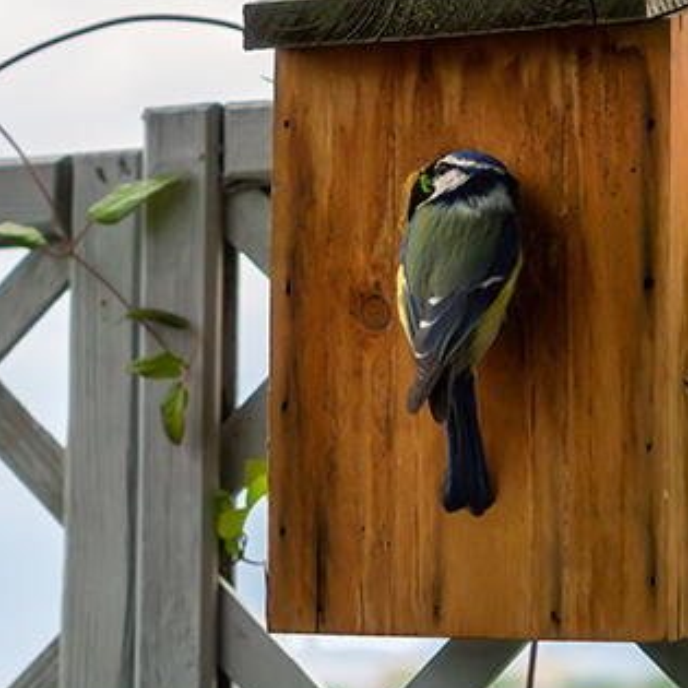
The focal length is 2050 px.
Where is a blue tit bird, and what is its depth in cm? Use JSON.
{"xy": [457, 300], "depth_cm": 65.7}
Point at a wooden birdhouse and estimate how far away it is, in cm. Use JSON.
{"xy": [579, 306], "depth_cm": 68.2}
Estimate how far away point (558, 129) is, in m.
0.688
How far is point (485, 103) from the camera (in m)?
0.697
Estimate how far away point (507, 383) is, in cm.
69.2
